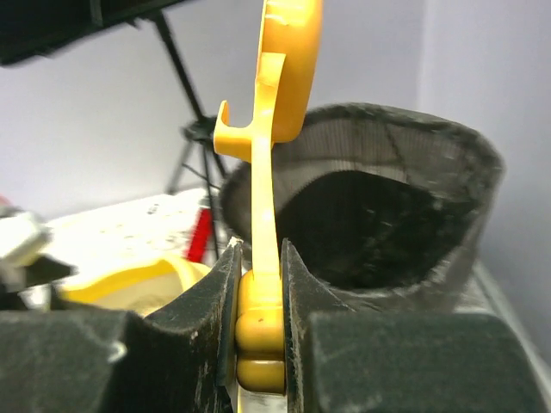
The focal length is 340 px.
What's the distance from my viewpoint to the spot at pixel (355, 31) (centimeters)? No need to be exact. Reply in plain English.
The estimated depth of the spot at pixel (355, 31) from the camera is 65 centimeters.
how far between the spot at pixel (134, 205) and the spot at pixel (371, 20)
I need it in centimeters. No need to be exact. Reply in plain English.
Taking depth into account, the spot at pixel (134, 205) and the spot at pixel (371, 20) are 69 centimeters apart.
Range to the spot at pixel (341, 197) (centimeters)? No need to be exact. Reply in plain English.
In camera coordinates, the spot at pixel (341, 197) has a depth of 50 centimeters.
